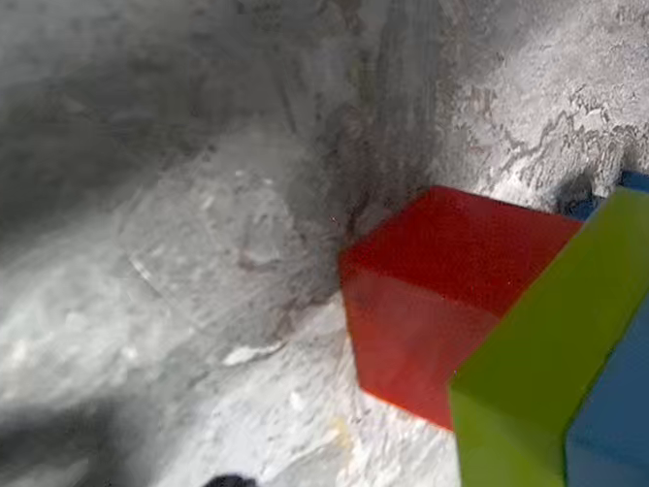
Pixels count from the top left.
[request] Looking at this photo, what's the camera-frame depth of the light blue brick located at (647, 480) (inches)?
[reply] The depth is 3.3 in.
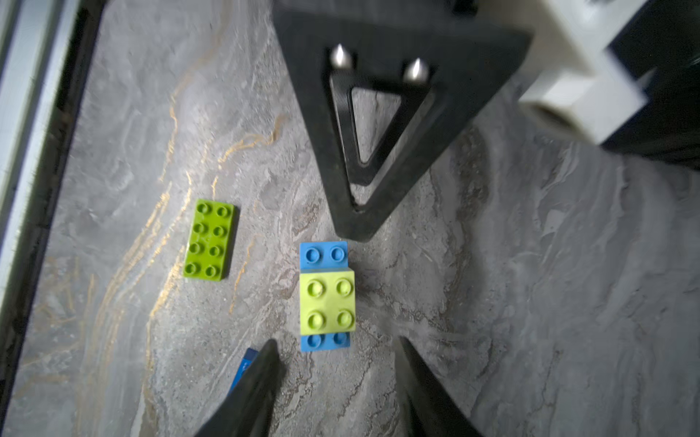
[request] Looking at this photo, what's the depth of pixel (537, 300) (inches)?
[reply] The depth is 10.7 in.
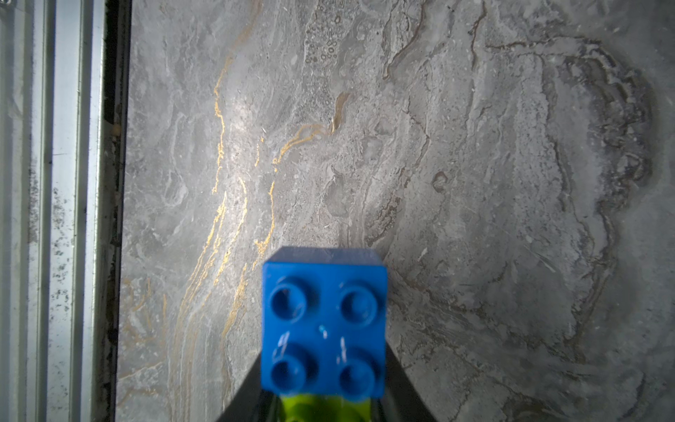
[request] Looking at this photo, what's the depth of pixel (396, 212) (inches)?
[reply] The depth is 7.1 in.
